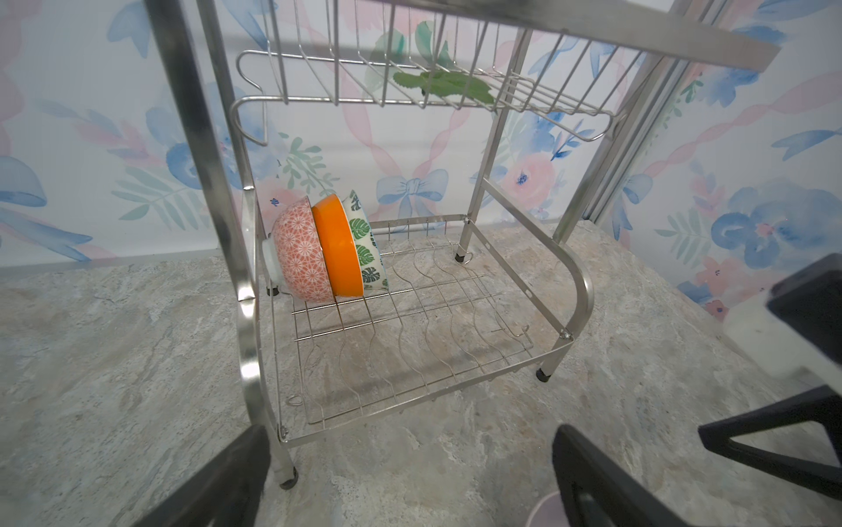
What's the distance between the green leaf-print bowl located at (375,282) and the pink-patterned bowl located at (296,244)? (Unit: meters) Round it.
0.09 m
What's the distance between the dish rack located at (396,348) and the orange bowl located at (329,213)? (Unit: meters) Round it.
0.18 m
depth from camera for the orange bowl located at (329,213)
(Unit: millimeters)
307 mm
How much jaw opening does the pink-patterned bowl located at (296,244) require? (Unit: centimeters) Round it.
4 cm
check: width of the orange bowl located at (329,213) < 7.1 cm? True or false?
true
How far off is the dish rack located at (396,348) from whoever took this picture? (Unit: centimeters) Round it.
38 cm
